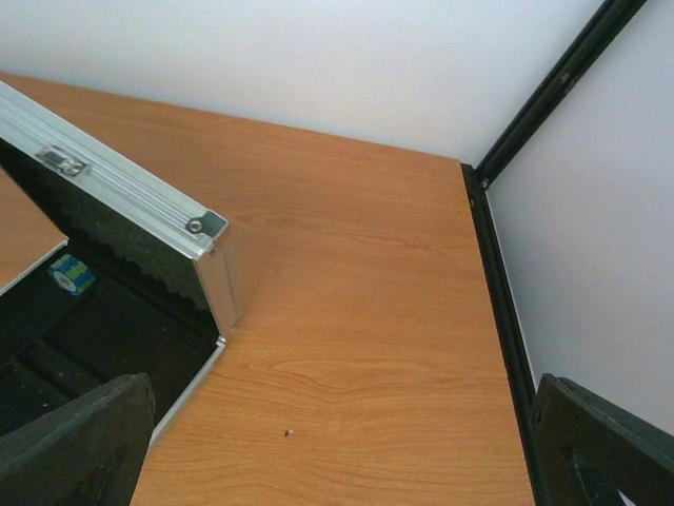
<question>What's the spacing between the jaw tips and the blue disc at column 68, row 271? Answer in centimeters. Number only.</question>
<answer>40.9</answer>
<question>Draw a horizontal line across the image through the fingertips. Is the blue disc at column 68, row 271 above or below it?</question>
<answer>above</answer>
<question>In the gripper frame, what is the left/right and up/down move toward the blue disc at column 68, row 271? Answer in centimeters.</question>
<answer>27.2 left, then 12.1 down</answer>
